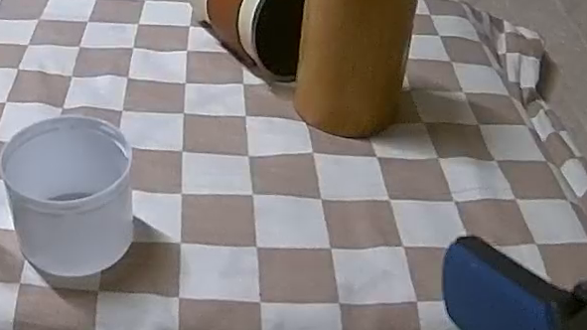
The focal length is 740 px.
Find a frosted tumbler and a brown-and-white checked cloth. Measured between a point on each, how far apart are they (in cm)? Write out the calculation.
Frosted tumbler: at (65, 170), depth ≈ 37.7 cm
Brown-and-white checked cloth: at (274, 300), depth ≈ 34.9 cm
Gap in the image plane ≈ 12.3 cm
Depth gap = 37.7 - 34.9 = 2.8 cm
Total distance = √(gap in the image plane² + depth gap²) = √(12.3² + 2.8²) = 12.6 cm
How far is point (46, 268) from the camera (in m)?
0.36
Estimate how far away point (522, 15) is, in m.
0.79
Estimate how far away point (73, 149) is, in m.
0.38
